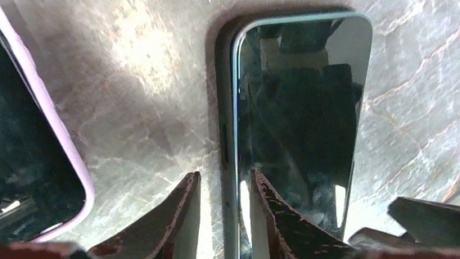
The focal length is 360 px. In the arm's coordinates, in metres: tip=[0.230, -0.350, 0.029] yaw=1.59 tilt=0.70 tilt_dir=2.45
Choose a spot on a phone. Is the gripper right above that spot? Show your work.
Phone: at (291, 57)
Spot straight below the gripper: (204, 162)
Error right in the picture ≈ 0.034 m
Error up in the picture ≈ 0.048 m
Picture right, in the arm's axes = (cos(yaw), sin(yaw)) = (cos(1.59), sin(1.59)) = (-0.019, 1.000)
Picture up, in the arm's axes = (-sin(yaw), cos(yaw)) = (-1.000, -0.019)
Move = error right × picture right + error up × picture up = 0.034 × (-0.019, 1.000) + 0.048 × (-1.000, -0.019) = (-0.049, 0.033) m
Target = tip + move = (0.230, -0.350) + (-0.049, 0.033) = (0.181, -0.317) m
Distance to move = √((-0.049)² + 0.033²) = 0.059 m
Lined up (within 0.02 m)? 0.059 ≥ 0.02, so no
